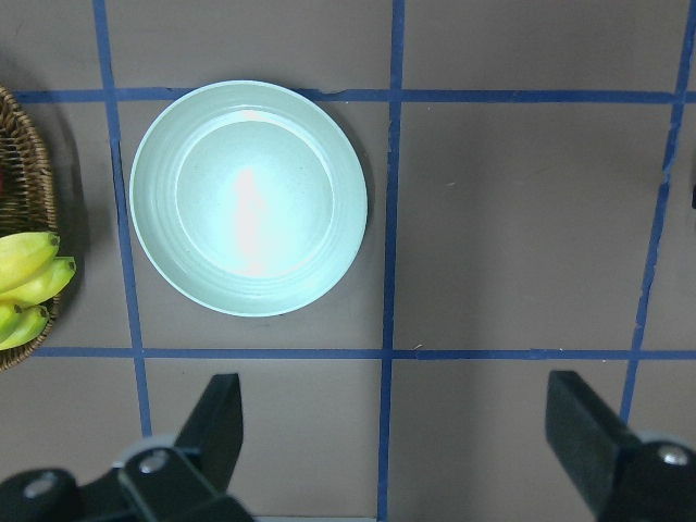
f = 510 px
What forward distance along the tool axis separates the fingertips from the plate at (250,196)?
Approximately 294 mm
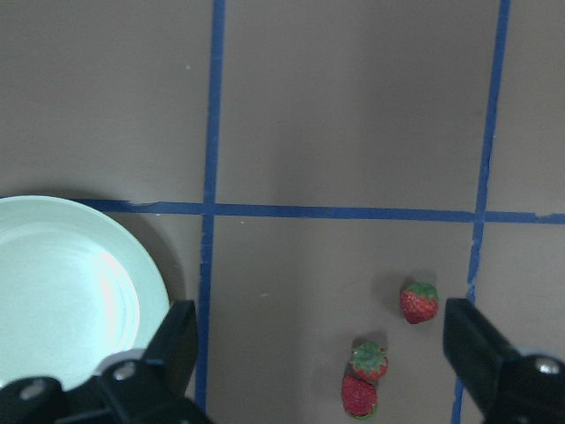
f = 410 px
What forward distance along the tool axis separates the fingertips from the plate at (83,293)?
Approximately 161 mm
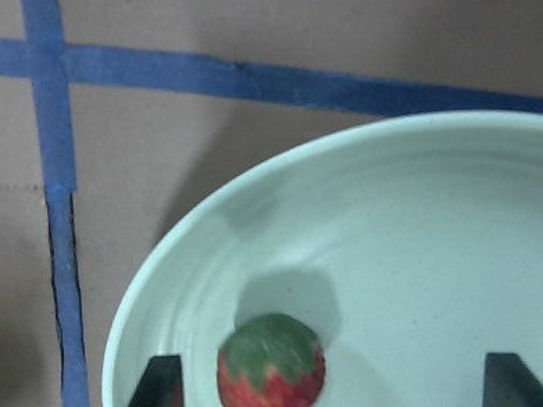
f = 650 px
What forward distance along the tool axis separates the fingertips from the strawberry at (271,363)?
Approximately 13 mm
